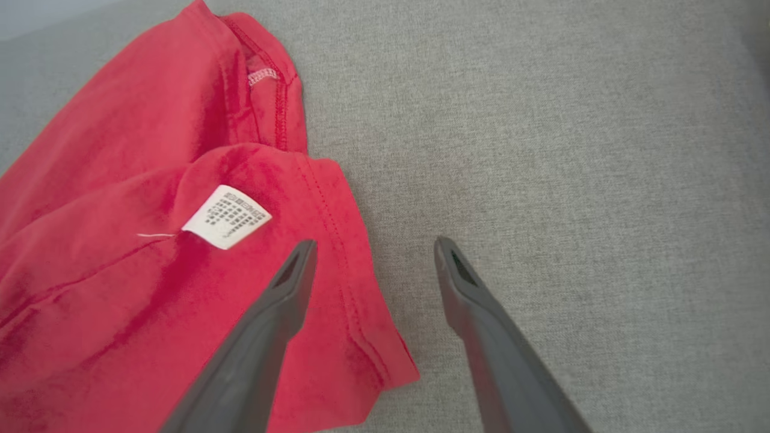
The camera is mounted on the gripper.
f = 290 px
### I'd like to know the width of the white label.
2 centimetres

